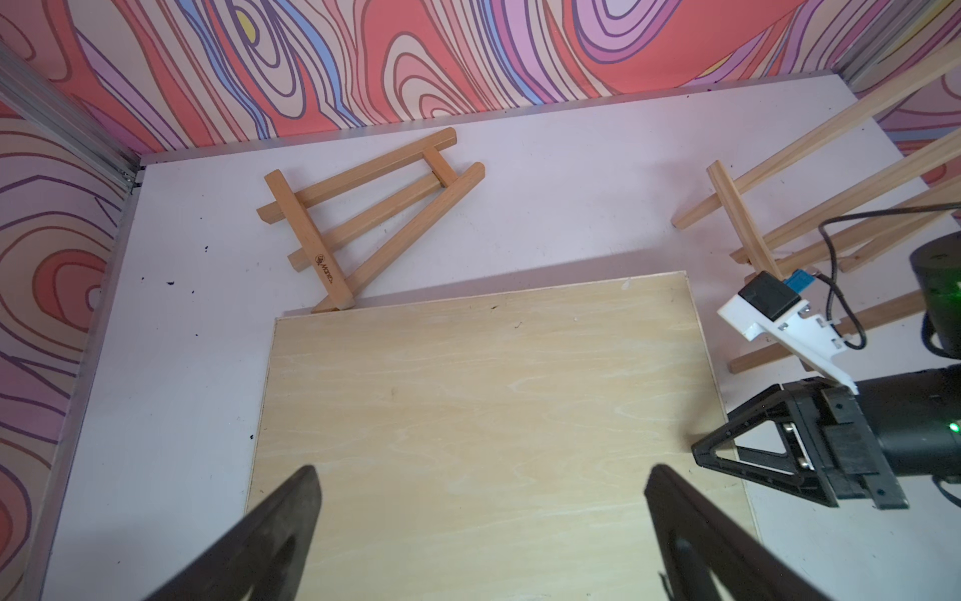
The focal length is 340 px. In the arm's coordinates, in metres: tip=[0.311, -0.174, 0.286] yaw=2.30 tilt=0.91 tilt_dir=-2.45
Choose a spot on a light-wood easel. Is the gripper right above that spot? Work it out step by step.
Light-wood easel: pixel (845, 197)
Spot straight below the gripper: (471, 472)
Offset right in the image ≈ 0.332 m
Offset up in the image ≈ 0.206 m
Image right, in the arm's axes = (cos(yaw), sin(yaw)) = (cos(2.30), sin(2.30)) = (-0.666, 0.746)
Image up, in the arm's axes = (-sin(yaw), cos(yaw)) = (-0.746, -0.666)
Move = offset right × image right + offset up × image up = 0.332 × (-0.666, 0.746) + 0.206 × (-0.746, -0.666) = (-0.375, 0.110) m
Target = tip + move = (0.311, -0.174) + (-0.375, 0.110) = (-0.064, -0.064) m
Distance to move = √((-0.375)² + 0.110²) = 0.391 m
Lined up (within 0.02 m)? 0.391 ≥ 0.02, so no
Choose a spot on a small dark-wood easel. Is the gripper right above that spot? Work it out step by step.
Small dark-wood easel: pixel (364, 218)
Spot straight below the gripper: (471, 472)
Offset right in the image ≈ -0.142 m
Offset up in the image ≈ 0.278 m
Image right, in the arm's axes = (cos(yaw), sin(yaw)) = (cos(2.30), sin(2.30)) = (-0.666, 0.746)
Image up, in the arm's axes = (-sin(yaw), cos(yaw)) = (-0.746, -0.666)
Move = offset right × image right + offset up × image up = -0.142 × (-0.666, 0.746) + 0.278 × (-0.746, -0.666) = (-0.113, -0.291) m
Target = tip + move = (0.311, -0.174) + (-0.113, -0.291) = (0.198, -0.465) m
Distance to move = √((-0.113)² + (-0.291)²) = 0.312 m
Lined up (within 0.02 m)? 0.312 ≥ 0.02, so no
